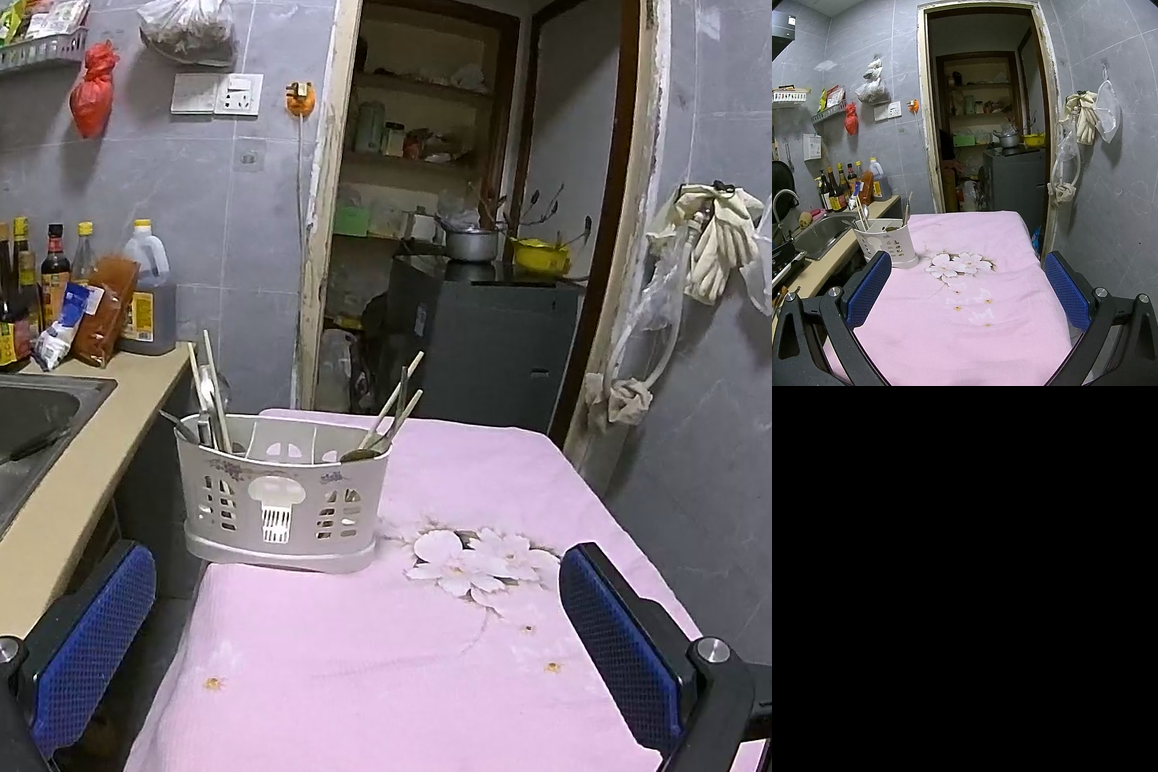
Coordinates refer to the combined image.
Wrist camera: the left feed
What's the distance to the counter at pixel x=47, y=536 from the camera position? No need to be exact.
Estimated at 0.41 meters.
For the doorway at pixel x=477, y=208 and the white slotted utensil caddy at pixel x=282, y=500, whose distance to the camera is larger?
The doorway is farther.
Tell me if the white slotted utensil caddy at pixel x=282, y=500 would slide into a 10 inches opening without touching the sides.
yes
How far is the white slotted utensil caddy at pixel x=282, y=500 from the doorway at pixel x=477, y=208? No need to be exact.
That's roughly 2.05 meters.
